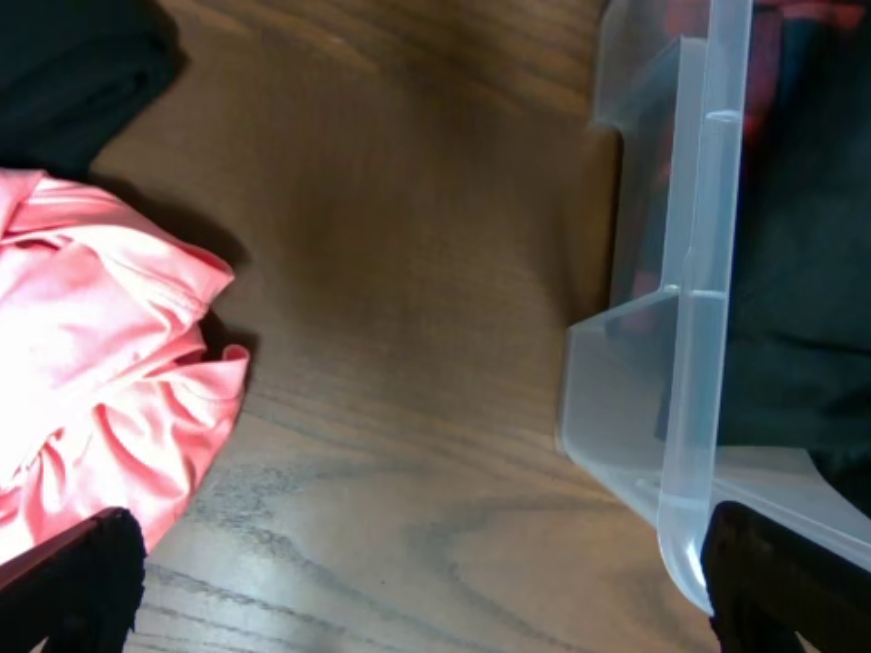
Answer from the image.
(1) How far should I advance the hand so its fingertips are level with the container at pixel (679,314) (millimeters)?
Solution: About 72 mm.
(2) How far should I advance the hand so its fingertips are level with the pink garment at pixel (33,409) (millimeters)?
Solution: About 115 mm.
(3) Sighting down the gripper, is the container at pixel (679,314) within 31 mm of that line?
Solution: No.
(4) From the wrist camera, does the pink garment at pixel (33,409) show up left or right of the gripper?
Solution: Left.
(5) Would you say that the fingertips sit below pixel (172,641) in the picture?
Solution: No.
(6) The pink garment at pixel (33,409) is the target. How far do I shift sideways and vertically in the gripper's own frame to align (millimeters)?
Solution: 142 mm to the left, then 53 mm down.
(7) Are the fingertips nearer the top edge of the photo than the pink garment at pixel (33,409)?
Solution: No.
